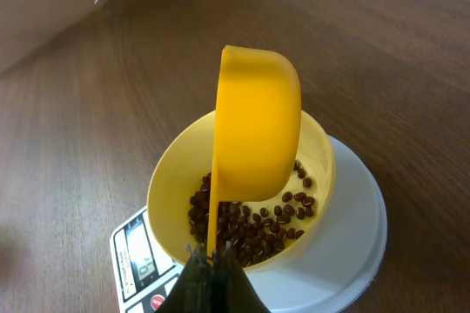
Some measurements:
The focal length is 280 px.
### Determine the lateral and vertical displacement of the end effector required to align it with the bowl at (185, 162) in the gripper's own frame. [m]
Left by 0.024 metres / down by 0.023 metres

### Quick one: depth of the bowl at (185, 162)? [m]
0.216 metres

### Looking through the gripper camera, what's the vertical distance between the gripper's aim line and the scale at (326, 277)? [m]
Down by 0.061 metres

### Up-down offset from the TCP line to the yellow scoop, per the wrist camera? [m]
Up by 0.035 metres

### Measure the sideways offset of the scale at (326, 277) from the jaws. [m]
Right by 0.064 metres

